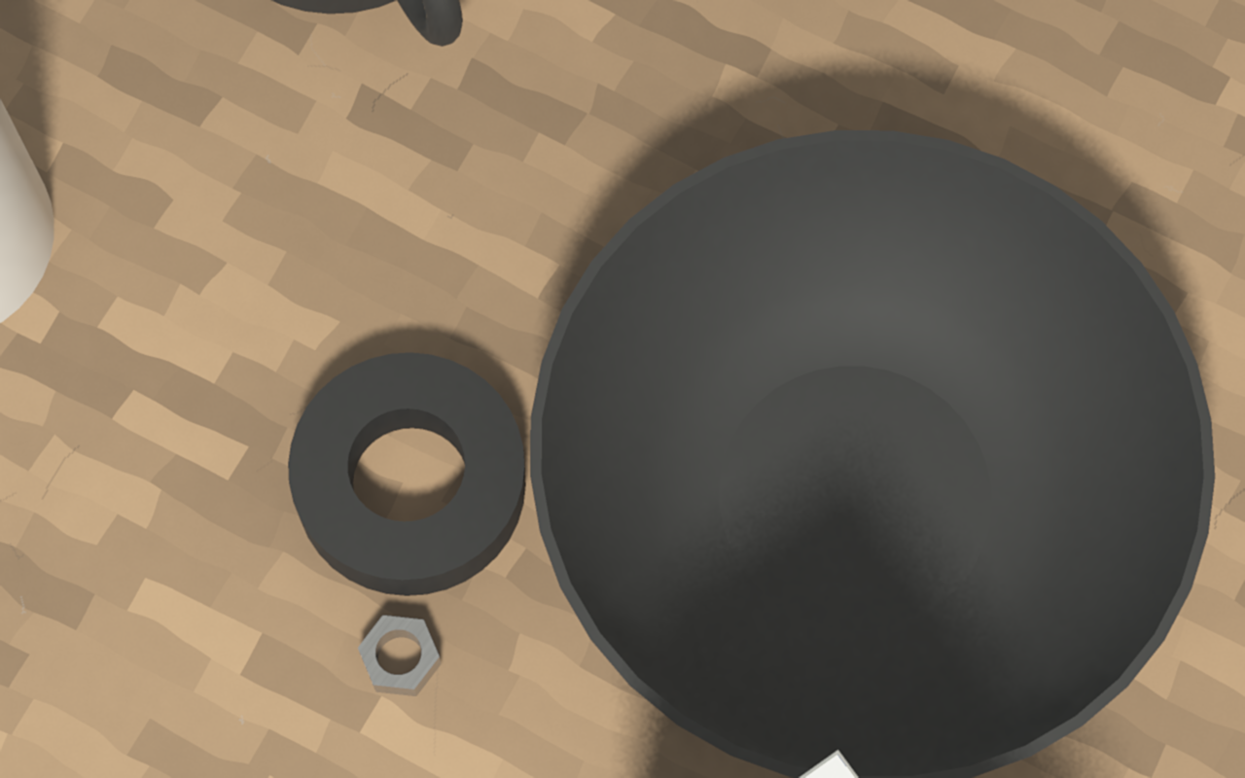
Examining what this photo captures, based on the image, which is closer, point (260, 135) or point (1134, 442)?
point (1134, 442)

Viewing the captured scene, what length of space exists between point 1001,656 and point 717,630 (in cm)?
7.7

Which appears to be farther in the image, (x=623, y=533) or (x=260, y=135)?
(x=260, y=135)

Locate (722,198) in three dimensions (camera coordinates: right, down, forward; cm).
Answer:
(2.7, -5.2, 75.2)

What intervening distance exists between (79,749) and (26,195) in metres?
0.151

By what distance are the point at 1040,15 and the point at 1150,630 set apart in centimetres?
20.3

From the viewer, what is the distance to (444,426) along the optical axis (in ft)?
2.497

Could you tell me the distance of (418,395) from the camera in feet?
2.489

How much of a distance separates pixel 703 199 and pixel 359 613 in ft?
0.484

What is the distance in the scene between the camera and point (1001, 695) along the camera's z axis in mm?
730

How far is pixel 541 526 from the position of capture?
0.714 meters

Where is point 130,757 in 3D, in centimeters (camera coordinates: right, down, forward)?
(-13.3, 9.9, 74.7)

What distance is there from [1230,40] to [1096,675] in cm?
21.1

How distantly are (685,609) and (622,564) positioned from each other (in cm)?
2.2

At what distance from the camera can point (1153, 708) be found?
2.473 ft

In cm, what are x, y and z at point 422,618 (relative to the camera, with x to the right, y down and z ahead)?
(-5.5, 6.3, 75.9)

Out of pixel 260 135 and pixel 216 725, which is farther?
pixel 260 135

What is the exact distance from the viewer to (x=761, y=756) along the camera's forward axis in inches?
27.41

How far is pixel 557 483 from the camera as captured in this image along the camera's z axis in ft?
2.385

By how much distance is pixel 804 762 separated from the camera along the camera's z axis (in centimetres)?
70.1

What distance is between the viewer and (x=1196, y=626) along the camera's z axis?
29.96 inches
